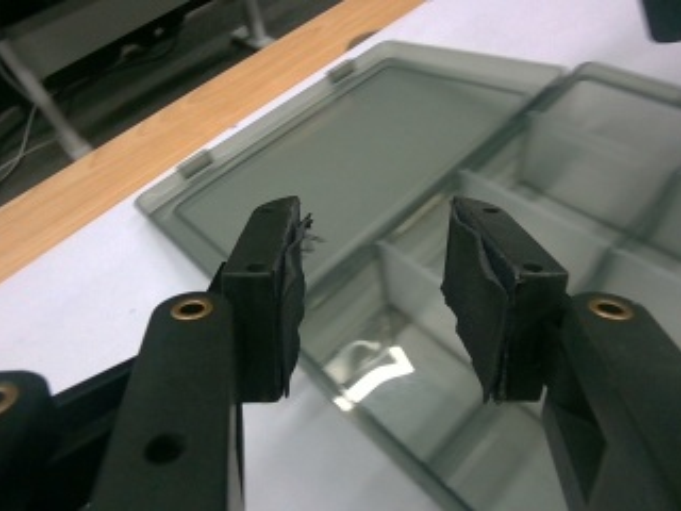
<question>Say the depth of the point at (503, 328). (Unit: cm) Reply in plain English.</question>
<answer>The point at (503, 328) is at a depth of 8.0 centimetres.</answer>
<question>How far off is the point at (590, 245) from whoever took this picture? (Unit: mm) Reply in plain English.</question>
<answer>Relative to the camera, the point at (590, 245) sits at a depth of 159 millimetres.</answer>
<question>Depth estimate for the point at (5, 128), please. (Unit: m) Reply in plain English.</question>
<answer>The depth of the point at (5, 128) is 1.667 metres.</answer>
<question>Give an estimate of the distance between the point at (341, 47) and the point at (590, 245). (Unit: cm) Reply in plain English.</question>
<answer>A string stretched from the point at (341, 47) to the point at (590, 245) would measure 29.7 centimetres.</answer>
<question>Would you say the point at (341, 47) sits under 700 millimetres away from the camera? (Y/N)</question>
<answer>Y</answer>
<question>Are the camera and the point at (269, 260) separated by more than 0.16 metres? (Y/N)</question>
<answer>N</answer>
